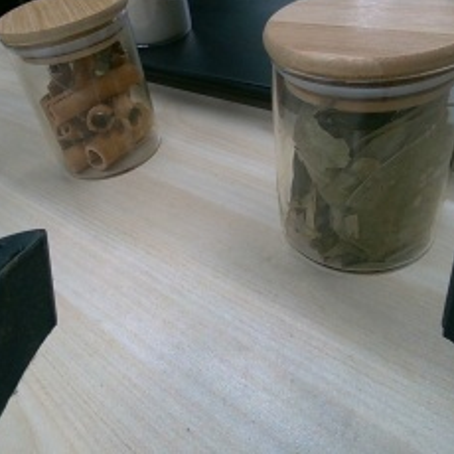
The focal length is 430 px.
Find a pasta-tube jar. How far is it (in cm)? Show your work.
Pixel: (83, 83)
Edge pixels: (30, 96), (141, 71)
Size in the image = √((141 − 30)² + (96 − 71)²) = 114 px
True size ≈ 5.7 cm
Distance from the camera = focal length × true size / size in the image = 430 × 5.7 / 114 = 21.5 cm
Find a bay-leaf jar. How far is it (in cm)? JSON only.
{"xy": [370, 129], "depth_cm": 12.2}
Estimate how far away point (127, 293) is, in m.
0.174
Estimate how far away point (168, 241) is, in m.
0.193
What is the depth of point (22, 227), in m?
0.219
